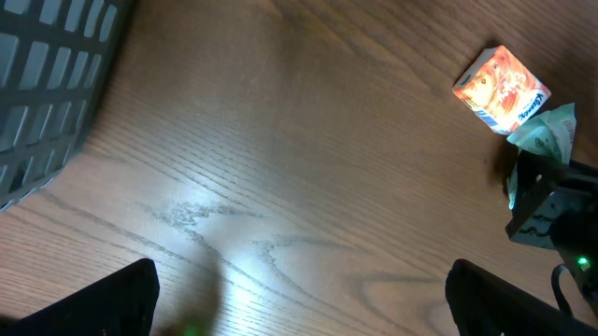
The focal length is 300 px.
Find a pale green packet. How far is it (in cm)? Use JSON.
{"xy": [543, 136], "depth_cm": 28.5}
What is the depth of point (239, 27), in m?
0.268
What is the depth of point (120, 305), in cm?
8.0
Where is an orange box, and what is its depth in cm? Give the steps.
Pixel: (499, 89)
Endpoints: (472, 63), (528, 117)
Span in the image = √((528 − 472)² + (117 − 63)²) = 78 px
Real span ≈ 7.4 cm
Distance from the camera = focal length × real span ÷ span in the image = 300 × 7.4 ÷ 78 = 28.5 cm
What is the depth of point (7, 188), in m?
0.176
